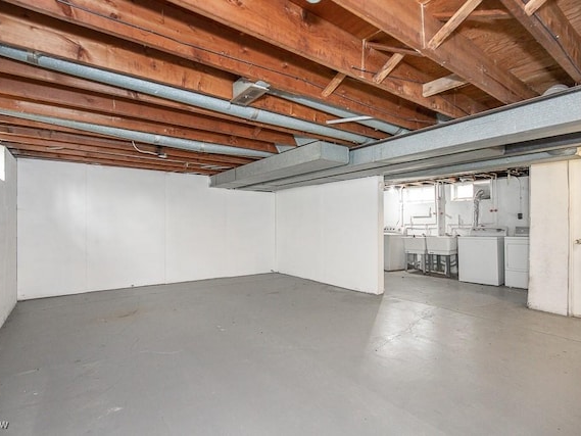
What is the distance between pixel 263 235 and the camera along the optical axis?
661 centimetres

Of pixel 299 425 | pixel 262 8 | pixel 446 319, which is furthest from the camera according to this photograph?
pixel 446 319

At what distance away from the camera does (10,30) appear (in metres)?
1.42

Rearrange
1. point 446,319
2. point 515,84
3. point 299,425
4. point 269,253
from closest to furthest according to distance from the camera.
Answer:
point 299,425, point 515,84, point 446,319, point 269,253

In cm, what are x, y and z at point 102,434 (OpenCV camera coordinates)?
(-102, 117, 156)

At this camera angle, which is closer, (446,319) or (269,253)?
(446,319)

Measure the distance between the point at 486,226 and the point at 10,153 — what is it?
8396 mm

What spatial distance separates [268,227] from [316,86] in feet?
15.5

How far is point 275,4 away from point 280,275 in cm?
541

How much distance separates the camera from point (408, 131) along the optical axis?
3044 millimetres

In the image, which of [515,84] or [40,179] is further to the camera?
[40,179]

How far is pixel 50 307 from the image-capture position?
383 cm

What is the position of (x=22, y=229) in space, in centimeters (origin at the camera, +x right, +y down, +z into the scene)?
(-392, 16, 417)

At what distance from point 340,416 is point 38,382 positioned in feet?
6.95

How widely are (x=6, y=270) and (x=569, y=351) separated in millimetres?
5855

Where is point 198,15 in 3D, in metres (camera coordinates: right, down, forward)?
(-0.49, -1.08, 1.56)

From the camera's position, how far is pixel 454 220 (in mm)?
7277

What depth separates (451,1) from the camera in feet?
4.99

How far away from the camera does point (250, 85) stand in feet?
6.45

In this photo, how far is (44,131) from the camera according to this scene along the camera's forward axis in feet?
10.1

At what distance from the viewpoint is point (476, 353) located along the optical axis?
2.60 metres

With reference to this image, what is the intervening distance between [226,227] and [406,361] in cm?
441

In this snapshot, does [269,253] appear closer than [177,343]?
No
